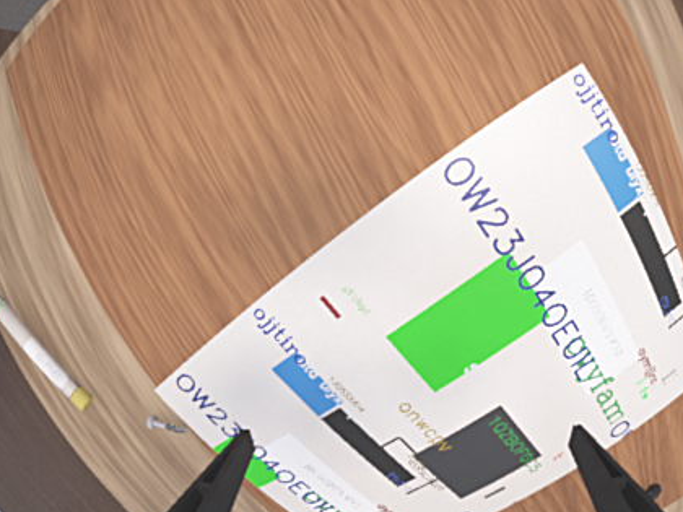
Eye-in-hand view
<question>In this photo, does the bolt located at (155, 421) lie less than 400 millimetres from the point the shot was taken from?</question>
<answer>yes</answer>
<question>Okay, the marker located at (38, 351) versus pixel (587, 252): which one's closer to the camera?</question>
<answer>pixel (587, 252)</answer>
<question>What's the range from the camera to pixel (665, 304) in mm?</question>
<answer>161</answer>
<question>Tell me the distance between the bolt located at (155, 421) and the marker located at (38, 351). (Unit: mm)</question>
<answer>108</answer>
